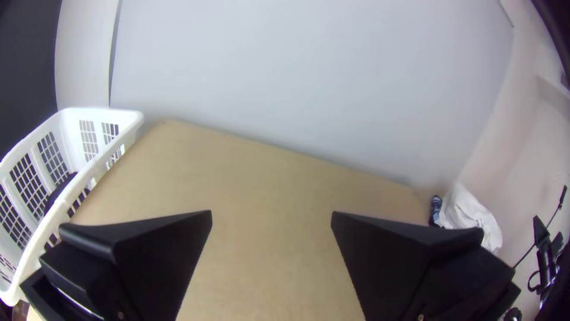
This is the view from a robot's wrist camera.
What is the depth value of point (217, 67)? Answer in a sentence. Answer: The camera depth at point (217, 67) is 621 mm.
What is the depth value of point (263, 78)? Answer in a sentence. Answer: The camera depth at point (263, 78) is 637 mm.
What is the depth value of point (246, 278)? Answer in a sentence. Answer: The camera depth at point (246, 278) is 253 mm.
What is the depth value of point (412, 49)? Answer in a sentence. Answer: The camera depth at point (412, 49) is 520 mm.
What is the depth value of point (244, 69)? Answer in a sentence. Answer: The camera depth at point (244, 69) is 624 mm.
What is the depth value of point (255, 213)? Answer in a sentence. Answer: The camera depth at point (255, 213) is 361 mm.
